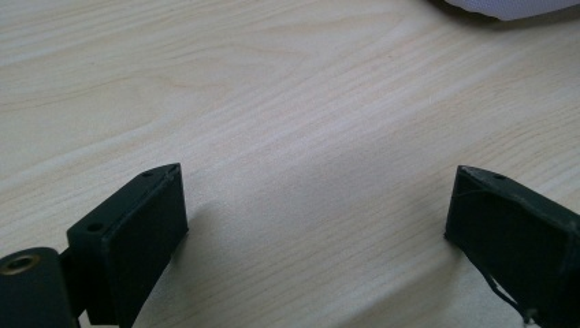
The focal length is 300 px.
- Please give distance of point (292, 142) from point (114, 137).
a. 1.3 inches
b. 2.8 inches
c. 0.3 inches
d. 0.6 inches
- b
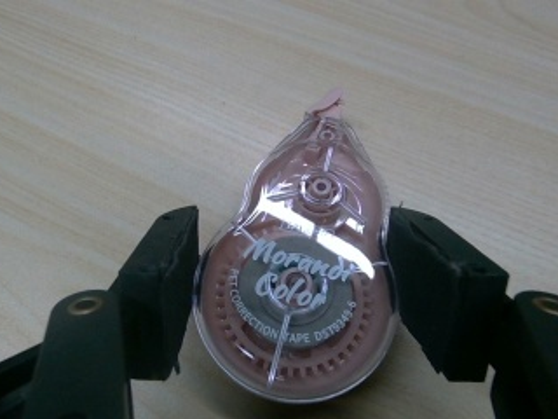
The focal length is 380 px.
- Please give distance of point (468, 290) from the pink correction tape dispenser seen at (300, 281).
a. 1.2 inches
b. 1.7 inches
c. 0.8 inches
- a
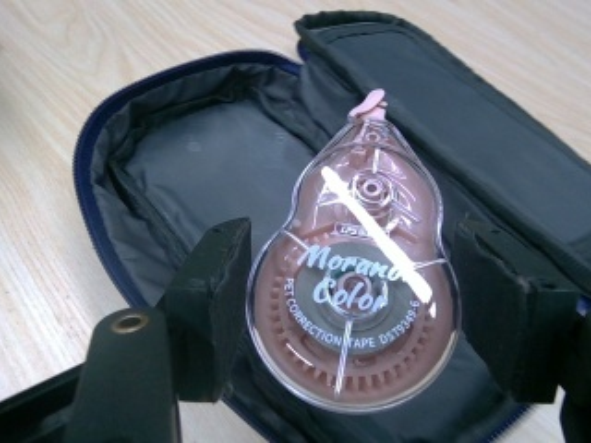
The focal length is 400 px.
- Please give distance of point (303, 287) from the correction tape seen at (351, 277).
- 0.4 inches
